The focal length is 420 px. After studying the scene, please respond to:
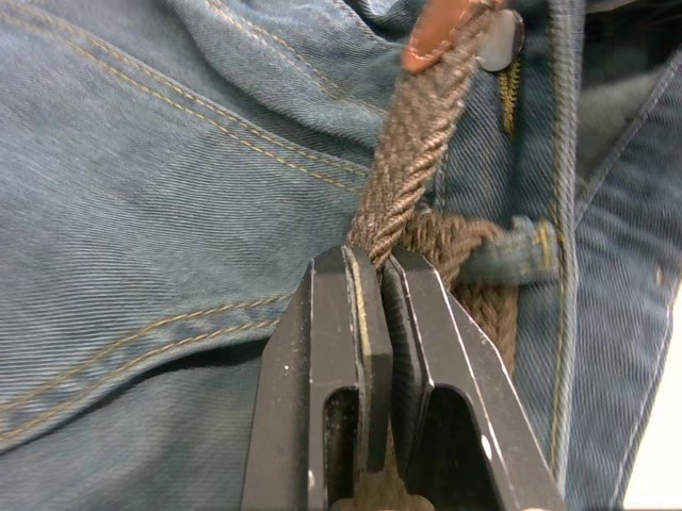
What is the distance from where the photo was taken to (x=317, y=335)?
6.4cm

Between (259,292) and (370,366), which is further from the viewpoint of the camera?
(259,292)

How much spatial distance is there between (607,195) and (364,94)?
0.098 metres

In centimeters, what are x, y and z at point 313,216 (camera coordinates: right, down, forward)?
(-0.8, -1.3, 13.9)

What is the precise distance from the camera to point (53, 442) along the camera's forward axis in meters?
0.102

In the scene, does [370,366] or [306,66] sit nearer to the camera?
[370,366]

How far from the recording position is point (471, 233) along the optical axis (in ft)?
0.342

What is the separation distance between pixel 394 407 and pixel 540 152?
80mm

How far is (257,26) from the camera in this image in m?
0.168

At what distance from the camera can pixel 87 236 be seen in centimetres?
12.4

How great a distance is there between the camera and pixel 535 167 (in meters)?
0.111

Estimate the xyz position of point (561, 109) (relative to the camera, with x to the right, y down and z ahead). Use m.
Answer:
(0.056, -0.037, 0.105)

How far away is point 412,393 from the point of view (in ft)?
0.198

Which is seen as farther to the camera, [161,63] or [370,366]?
[161,63]

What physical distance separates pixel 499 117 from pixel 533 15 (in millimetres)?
26

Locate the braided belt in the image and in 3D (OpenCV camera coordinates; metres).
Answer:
(421,137), at (0.017, -0.024, 0.087)

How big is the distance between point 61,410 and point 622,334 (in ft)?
0.520

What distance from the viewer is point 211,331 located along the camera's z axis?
0.113m
